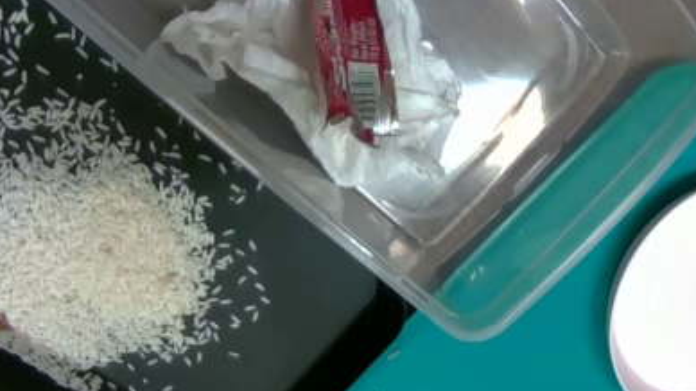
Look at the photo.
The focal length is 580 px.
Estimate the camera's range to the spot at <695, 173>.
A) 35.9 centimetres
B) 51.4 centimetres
A
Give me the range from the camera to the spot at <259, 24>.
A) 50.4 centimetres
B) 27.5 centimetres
B
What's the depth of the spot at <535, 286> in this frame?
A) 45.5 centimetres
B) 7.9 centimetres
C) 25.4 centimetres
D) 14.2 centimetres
C
